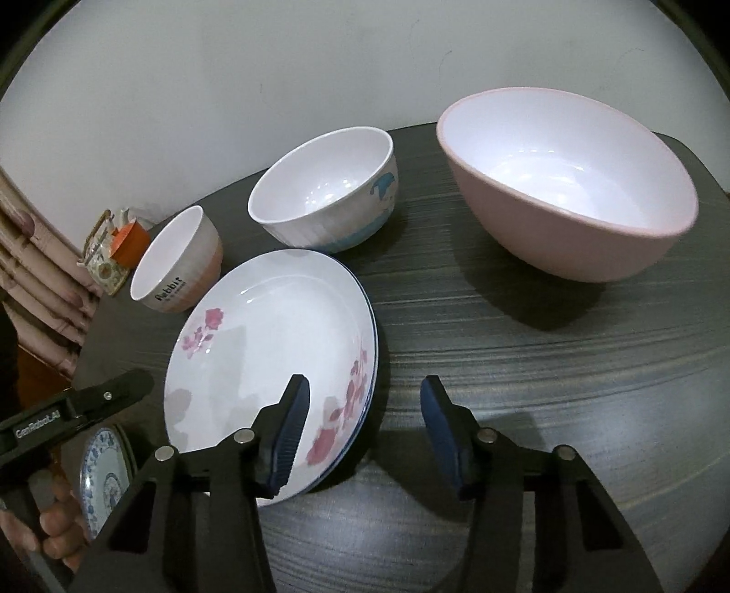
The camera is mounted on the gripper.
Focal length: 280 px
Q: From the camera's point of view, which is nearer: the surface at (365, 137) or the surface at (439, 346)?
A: The surface at (439, 346).
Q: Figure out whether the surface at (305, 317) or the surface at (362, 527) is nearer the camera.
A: The surface at (362, 527).
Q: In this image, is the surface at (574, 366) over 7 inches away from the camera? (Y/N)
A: N.
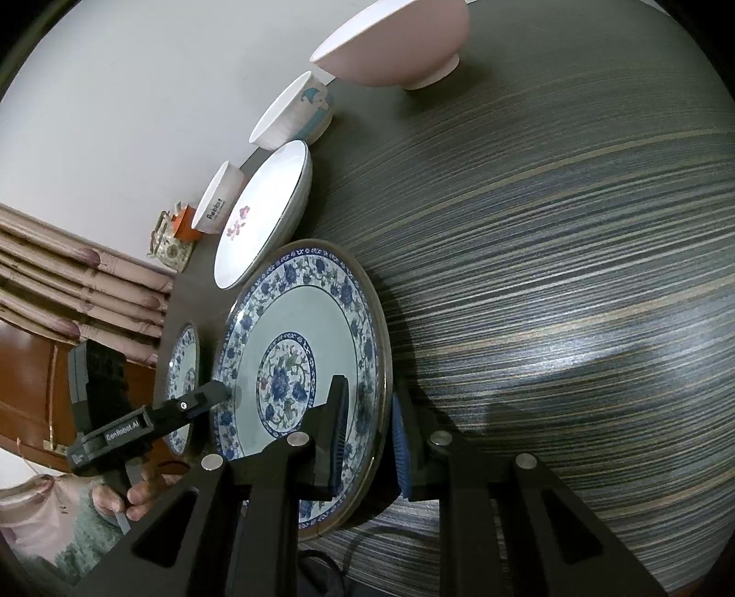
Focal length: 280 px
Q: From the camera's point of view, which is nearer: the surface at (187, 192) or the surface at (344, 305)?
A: The surface at (344, 305).
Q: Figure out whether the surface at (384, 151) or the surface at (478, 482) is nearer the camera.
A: The surface at (478, 482).
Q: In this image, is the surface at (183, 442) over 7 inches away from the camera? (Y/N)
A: Y.
